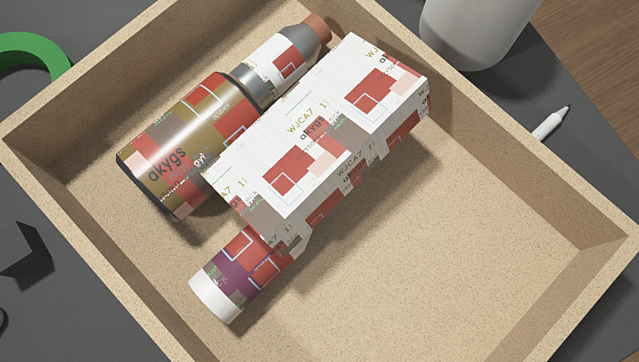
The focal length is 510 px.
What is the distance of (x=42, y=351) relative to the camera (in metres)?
0.41

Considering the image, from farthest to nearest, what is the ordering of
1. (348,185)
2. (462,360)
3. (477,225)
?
(477,225)
(462,360)
(348,185)

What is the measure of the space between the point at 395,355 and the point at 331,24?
0.994 ft

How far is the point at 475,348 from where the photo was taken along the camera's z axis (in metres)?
0.41

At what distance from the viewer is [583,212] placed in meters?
0.39

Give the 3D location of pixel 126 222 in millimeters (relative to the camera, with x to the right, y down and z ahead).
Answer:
(-167, 35, 441)

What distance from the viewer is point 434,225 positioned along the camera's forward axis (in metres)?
0.44

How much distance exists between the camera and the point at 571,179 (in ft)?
1.24

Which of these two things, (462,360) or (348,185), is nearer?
(348,185)

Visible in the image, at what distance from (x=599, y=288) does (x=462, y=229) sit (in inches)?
4.56

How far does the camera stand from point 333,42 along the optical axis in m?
0.49

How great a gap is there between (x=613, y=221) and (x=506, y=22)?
173 mm

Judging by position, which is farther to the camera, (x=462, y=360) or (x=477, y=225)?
(x=477, y=225)

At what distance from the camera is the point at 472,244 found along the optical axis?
17.22 inches

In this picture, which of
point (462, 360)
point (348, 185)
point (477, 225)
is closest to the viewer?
point (348, 185)

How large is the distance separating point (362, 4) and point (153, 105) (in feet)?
0.69

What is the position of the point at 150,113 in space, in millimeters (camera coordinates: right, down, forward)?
(-155, -62, 469)

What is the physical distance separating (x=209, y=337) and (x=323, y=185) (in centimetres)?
16.6

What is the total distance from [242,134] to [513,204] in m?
0.24

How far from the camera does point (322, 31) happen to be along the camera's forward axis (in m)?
0.46

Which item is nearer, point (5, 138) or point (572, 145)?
point (5, 138)

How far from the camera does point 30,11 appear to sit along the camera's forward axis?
0.50m

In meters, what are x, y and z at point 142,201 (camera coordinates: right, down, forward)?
(-0.155, 0.018, 0.446)
